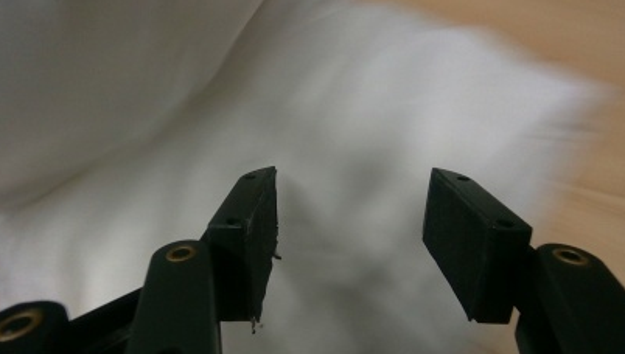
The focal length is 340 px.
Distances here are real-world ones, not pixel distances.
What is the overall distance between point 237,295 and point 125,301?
0.84 inches

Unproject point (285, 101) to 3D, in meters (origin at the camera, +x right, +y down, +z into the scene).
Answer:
(-0.016, -0.043, 0.195)

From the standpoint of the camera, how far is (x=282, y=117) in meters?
0.189

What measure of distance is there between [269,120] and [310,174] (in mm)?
45

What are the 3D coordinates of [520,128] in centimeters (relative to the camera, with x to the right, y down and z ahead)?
(9.9, -2.3, 15.9)

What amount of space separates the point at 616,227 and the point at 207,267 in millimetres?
153

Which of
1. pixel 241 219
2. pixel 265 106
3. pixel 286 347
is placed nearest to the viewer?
pixel 241 219

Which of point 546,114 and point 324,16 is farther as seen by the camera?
point 324,16

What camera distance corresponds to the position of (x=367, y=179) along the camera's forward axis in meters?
0.158

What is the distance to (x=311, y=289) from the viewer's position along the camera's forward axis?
0.135 meters

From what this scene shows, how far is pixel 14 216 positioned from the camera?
17.6 centimetres

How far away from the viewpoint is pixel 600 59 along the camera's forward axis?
17.7cm

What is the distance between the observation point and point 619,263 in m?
0.122

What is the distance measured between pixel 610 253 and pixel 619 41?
0.132 m

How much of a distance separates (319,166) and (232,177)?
0.044 meters

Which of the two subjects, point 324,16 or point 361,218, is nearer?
point 361,218

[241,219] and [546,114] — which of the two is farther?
[546,114]

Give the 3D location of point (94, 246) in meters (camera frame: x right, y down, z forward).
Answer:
(-0.103, 0.033, 0.160)

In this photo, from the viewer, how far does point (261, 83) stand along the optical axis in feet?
0.678

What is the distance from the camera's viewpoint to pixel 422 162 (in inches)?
6.23

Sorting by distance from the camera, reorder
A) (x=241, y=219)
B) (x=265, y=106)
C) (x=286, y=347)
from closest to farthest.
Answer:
(x=241, y=219) → (x=286, y=347) → (x=265, y=106)

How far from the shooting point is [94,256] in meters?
0.157

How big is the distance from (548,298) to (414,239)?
3.19 inches
